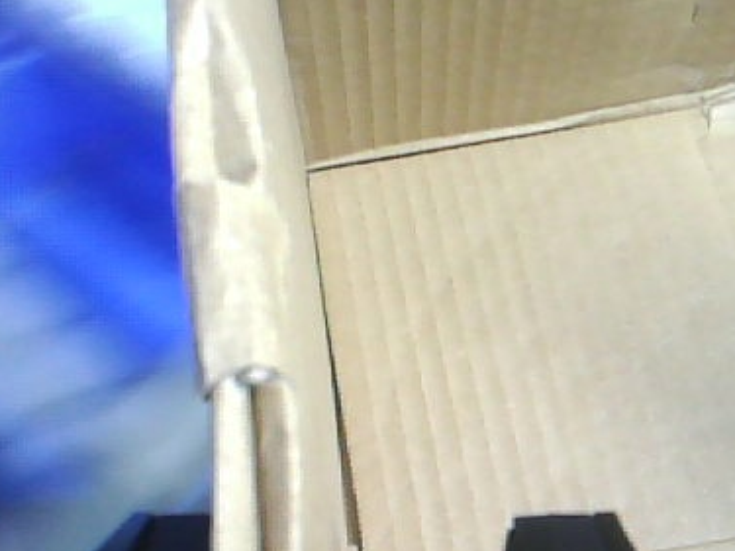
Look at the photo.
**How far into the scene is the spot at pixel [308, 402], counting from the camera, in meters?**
0.110 meters

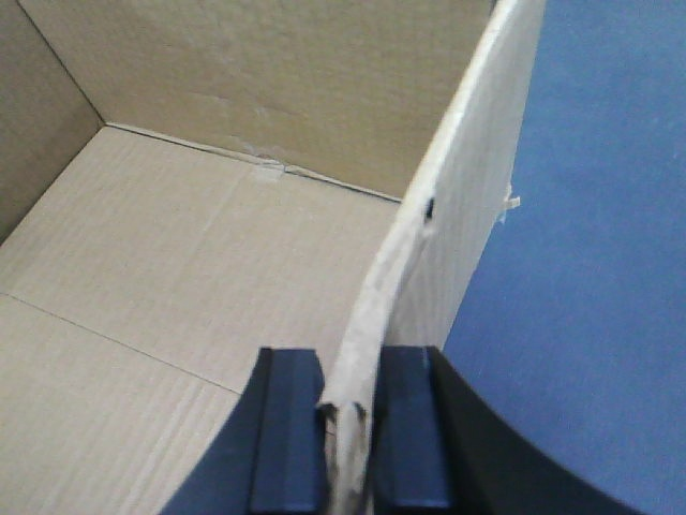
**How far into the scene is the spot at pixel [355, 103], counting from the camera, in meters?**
0.284 meters

